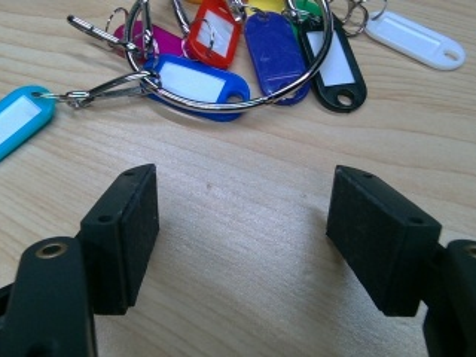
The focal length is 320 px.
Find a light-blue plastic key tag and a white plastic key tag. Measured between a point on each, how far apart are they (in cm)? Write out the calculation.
Light-blue plastic key tag: at (0, 130), depth: about 12.3 cm
White plastic key tag: at (414, 40), depth: about 15.1 cm
Difference in the image plane: about 18.2 cm
Depth difference = 15.1 - 12.3 = 2.8 cm
Total distance = sqrt(difference in the image plane^2 + depth difference^2) = sqrt(18.2^2 + 2.8^2) = 18.4 cm
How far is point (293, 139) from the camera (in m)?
0.13
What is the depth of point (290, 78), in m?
0.13
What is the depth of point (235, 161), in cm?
12.2
